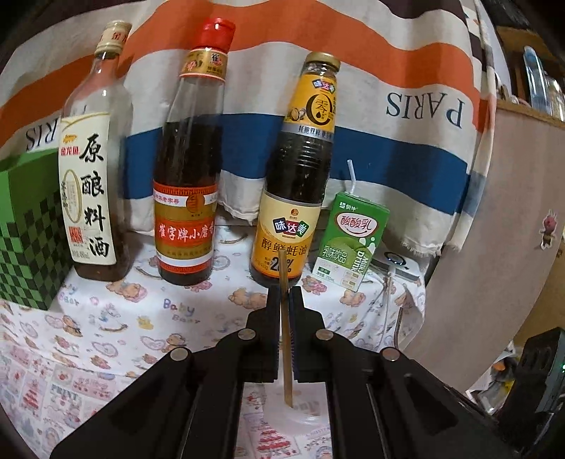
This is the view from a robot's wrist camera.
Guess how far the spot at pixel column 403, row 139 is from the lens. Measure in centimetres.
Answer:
Around 22.5 centimeters.
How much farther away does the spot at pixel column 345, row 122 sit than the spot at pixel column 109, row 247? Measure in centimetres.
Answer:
Around 5.9 centimeters.
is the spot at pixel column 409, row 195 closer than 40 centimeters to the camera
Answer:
Yes.
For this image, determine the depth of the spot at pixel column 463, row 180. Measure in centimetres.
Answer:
Around 17.6 centimeters.
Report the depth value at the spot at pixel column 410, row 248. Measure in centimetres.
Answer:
Around 21.6 centimeters.
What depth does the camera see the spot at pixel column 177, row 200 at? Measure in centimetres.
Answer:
Around 16.2 centimeters.
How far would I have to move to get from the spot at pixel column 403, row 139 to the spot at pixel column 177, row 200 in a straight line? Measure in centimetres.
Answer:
Around 26.6 centimeters.
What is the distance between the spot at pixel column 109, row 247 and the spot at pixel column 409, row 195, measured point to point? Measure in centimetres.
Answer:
Around 32.2 centimeters.
